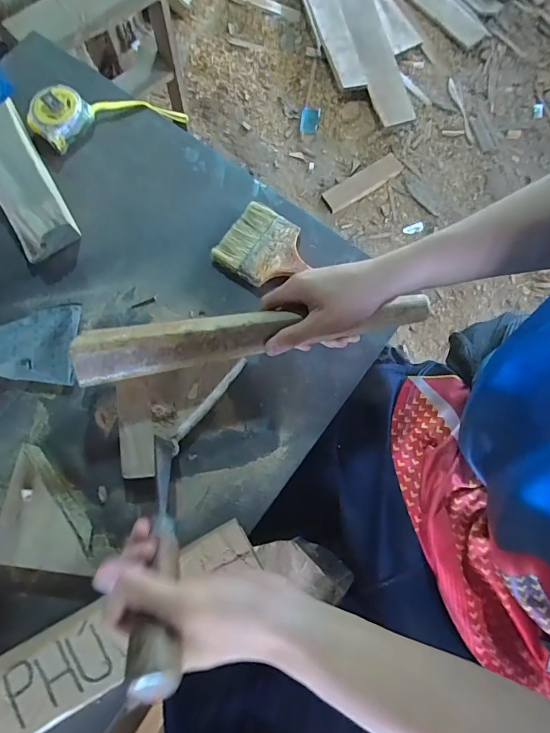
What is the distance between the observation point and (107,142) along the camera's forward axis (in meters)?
0.55

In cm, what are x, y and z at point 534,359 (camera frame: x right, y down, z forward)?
(18.6, -0.5, 30.2)

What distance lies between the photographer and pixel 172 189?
1.749 feet

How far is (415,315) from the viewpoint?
441 mm

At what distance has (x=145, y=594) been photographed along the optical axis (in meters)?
0.26

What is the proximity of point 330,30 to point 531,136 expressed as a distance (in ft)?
2.71

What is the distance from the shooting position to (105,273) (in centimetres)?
50.2

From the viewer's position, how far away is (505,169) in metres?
1.47

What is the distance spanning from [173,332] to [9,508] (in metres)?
0.24

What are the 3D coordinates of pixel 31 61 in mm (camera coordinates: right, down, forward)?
(-329, -413, 567)

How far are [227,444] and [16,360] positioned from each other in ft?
0.81

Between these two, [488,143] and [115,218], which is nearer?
[115,218]

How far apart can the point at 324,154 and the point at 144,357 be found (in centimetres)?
132.7

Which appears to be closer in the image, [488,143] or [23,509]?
[23,509]

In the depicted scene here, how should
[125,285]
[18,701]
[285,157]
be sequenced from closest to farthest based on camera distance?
[18,701] → [125,285] → [285,157]

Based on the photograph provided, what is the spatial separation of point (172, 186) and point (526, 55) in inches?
68.31

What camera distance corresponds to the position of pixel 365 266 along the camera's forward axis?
399 mm

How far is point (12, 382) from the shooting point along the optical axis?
0.47 metres

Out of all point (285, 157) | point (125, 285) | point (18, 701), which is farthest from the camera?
point (285, 157)

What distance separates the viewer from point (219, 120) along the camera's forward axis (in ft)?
4.86

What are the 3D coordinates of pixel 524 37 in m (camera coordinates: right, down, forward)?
(0.932, -1.227, 1.571)

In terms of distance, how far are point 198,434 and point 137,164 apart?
361 mm
